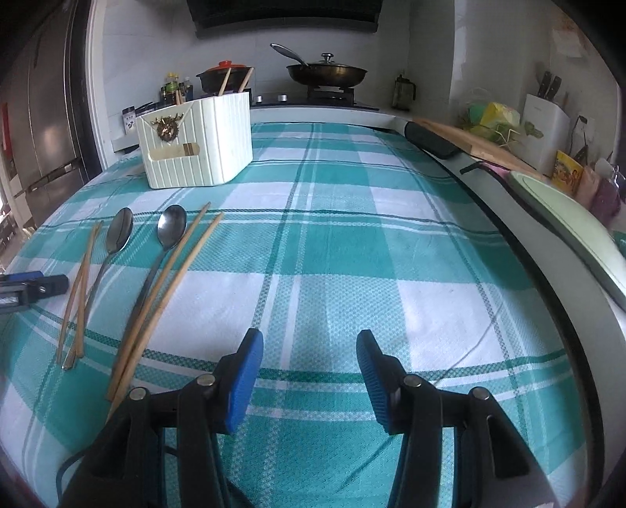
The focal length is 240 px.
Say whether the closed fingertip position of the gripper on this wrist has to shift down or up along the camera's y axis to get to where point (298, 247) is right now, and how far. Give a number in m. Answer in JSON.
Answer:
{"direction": "up", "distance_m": 0.056}

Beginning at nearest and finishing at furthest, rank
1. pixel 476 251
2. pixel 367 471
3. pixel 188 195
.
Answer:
pixel 367 471, pixel 476 251, pixel 188 195

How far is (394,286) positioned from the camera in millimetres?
173

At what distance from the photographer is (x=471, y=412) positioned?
0.181 feet

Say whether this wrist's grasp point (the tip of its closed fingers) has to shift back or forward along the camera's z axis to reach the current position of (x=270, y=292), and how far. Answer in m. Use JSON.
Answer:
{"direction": "forward", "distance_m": 0.039}

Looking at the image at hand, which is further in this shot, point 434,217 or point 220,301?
point 434,217

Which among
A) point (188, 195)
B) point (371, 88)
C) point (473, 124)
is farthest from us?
point (371, 88)

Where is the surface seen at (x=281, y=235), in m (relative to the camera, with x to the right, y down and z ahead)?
(-0.024, -0.031, 0.217)

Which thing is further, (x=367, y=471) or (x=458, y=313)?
(x=458, y=313)

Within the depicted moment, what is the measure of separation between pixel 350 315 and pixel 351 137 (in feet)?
1.71

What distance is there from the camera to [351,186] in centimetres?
29.8

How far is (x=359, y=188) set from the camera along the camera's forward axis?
0.29m

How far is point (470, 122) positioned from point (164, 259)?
2.954 feet

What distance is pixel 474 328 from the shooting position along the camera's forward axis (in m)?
0.14

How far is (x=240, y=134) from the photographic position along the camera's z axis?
0.994 ft

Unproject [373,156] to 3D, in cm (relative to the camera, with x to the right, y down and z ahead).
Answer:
(12.1, -21.4, 40.7)

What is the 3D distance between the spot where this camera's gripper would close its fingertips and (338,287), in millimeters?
53

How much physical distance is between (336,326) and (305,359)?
0.03 metres

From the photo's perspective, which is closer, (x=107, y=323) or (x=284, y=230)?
(x=107, y=323)

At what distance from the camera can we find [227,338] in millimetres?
140

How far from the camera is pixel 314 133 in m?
0.54

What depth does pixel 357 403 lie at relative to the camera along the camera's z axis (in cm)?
11.2

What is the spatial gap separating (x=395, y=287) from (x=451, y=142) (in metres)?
0.36

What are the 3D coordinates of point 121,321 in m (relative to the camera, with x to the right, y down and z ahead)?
(-0.145, 0.039, 0.141)

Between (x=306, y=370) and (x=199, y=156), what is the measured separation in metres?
0.29

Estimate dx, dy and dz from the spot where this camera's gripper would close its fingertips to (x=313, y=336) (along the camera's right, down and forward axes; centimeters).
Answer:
(0.2, 0.4, 1.5)

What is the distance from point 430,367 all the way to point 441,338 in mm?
25
